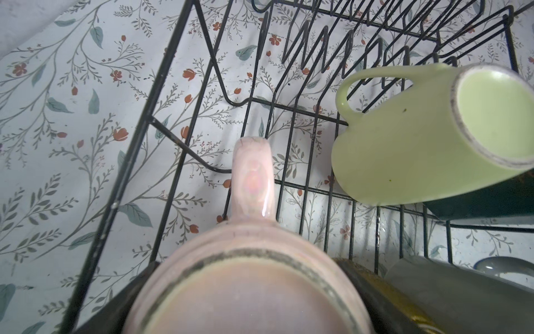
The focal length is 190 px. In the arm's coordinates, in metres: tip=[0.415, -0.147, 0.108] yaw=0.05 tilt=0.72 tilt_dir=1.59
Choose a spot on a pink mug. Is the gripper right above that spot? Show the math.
Pink mug: at (251, 289)
Where the gripper would land: (249, 273)
Gap right in the picture ≈ -0.001 m
Gap up in the picture ≈ 0.005 m (measured parallel to the ground, though from here the point appears below the landing spot)
Picture right, in the arm's axes = (cos(yaw), sin(yaw)) = (cos(0.05), sin(0.05)) = (0.999, 0.050)
Picture up, in the arm's axes = (-sin(yaw), cos(yaw)) = (-0.050, 0.999)
Move = gap right * picture right + gap up * picture up = -0.001 * (0.999, 0.050) + 0.005 * (-0.050, 0.999) = (-0.001, 0.005) m
Target = tip + move = (0.415, -0.147) + (-0.001, 0.005) = (0.414, -0.142) m
Length of the move = sqrt((-0.001)^2 + 0.005^2) = 0.005 m
Lined up (within 0.02 m)? 0.005 < 0.02, so yes
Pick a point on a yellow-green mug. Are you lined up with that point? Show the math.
Yellow-green mug: at (418, 138)
Where the gripper would land: (249, 273)
Gap right in the picture ≈ 0.100 m
Gap up in the picture ≈ 0.067 m
Picture right, in the arm's axes = (cos(yaw), sin(yaw)) = (cos(0.05), sin(0.05)) = (0.999, 0.050)
Picture up, in the arm's axes = (-sin(yaw), cos(yaw)) = (-0.050, 0.999)
Move = gap right * picture right + gap up * picture up = 0.100 * (0.999, 0.050) + 0.067 * (-0.050, 0.999) = (0.097, 0.072) m
Target = tip + move = (0.415, -0.147) + (0.097, 0.072) = (0.512, -0.075) m
Length of the move = sqrt(0.097^2 + 0.072^2) = 0.121 m
Lined up (within 0.02 m)? 0.121 >= 0.02, so no
